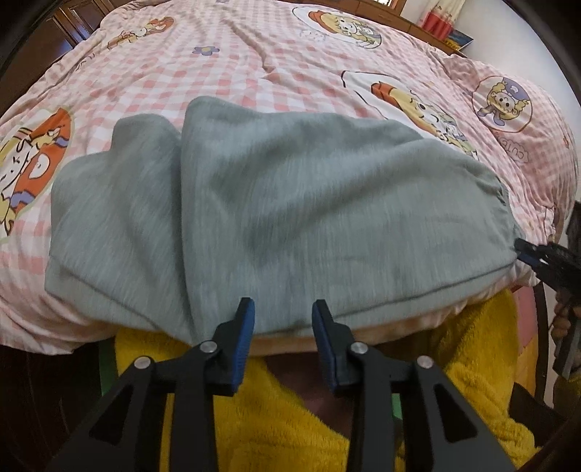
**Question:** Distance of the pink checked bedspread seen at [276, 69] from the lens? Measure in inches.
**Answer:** about 10.5 inches

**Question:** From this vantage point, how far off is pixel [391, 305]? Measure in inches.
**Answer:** about 6.3 inches

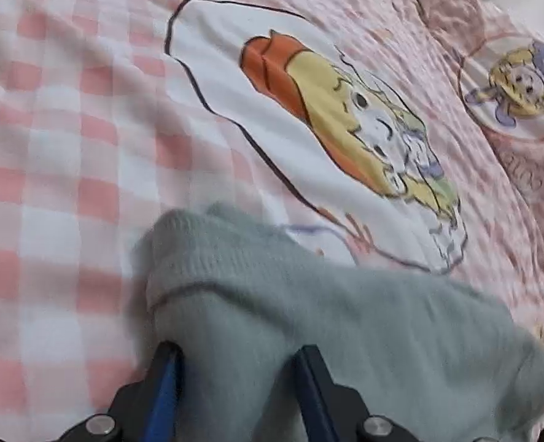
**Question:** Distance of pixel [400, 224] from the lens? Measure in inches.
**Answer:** about 10.6 inches

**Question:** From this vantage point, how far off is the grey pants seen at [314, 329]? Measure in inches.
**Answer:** about 5.1 inches

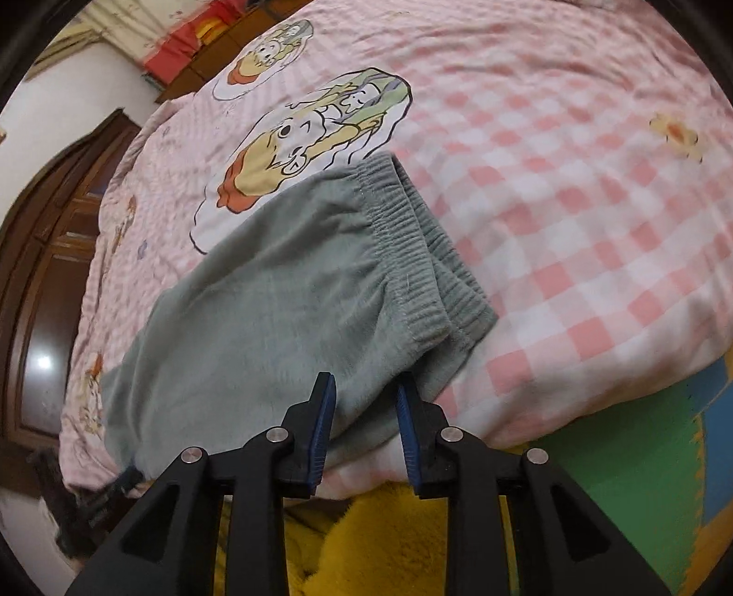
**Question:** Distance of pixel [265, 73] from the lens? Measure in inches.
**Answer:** about 20.6 inches

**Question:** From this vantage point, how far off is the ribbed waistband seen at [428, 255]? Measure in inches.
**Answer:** about 5.0 inches

